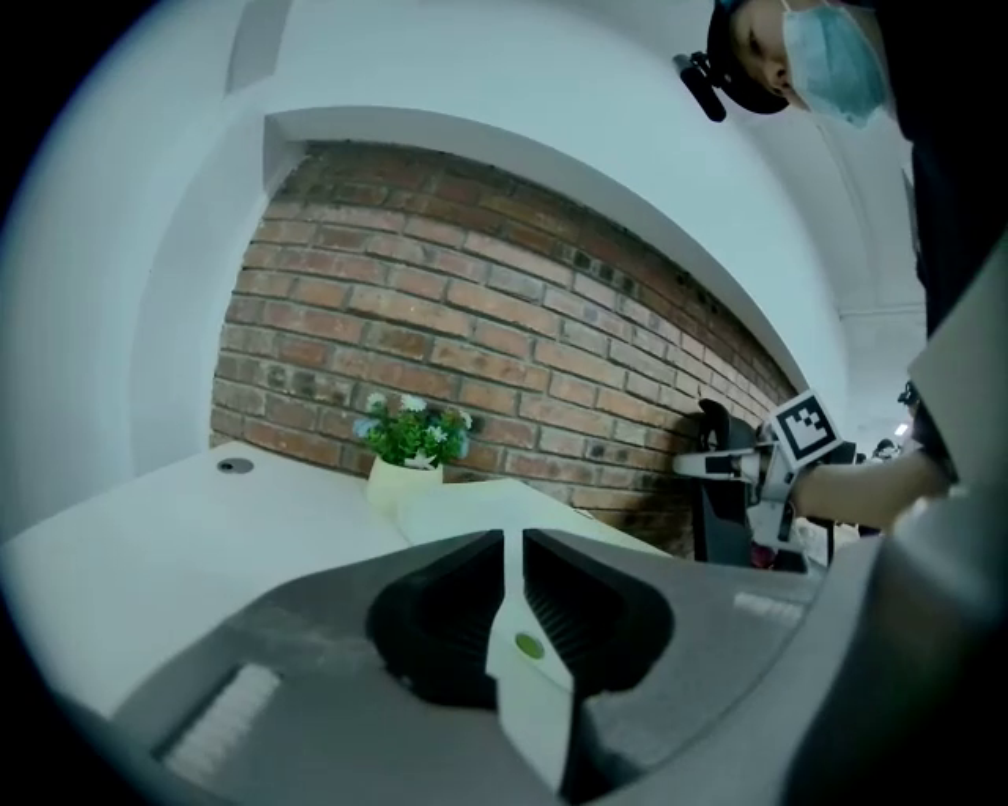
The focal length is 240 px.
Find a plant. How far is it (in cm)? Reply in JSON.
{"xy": [421, 438], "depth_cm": 35.7}
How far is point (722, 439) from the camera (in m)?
0.421
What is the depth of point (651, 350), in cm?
54.1
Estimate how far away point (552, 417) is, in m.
0.490
